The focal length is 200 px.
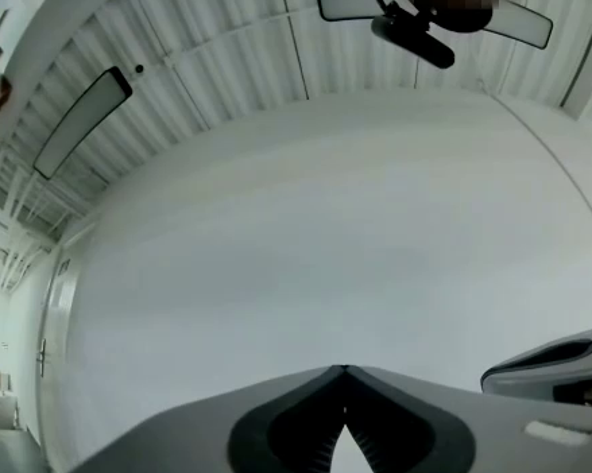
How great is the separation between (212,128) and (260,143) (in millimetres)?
615

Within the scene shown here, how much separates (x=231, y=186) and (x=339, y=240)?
0.58 meters

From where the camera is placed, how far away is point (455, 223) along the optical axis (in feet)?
1.69

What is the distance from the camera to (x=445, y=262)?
0.47m

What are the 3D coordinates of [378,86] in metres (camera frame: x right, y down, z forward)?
(0.474, -0.987, 1.111)

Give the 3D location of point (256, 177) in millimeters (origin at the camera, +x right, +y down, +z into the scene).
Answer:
(-174, -260, 906)

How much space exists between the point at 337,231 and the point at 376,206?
0.512 feet

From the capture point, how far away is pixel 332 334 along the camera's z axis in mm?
481

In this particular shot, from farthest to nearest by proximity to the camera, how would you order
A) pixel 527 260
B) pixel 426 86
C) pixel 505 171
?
pixel 426 86 → pixel 505 171 → pixel 527 260

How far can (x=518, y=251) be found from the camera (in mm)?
392

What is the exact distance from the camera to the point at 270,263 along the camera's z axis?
0.65 meters

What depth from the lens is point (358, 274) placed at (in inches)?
21.28

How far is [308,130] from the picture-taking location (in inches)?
39.19

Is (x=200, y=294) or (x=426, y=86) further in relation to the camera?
(x=426, y=86)

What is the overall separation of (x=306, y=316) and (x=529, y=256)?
0.72 m

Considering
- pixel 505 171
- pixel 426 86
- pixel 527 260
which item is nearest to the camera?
pixel 527 260

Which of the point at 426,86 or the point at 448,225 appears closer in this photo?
the point at 448,225

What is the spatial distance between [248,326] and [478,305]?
2.144ft

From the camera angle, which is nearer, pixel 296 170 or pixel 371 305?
pixel 371 305

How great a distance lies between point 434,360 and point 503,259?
374mm

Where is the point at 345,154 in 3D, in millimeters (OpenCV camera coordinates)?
(196, -348, 814)

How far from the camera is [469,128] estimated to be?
718 millimetres

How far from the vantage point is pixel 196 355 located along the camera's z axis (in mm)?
580
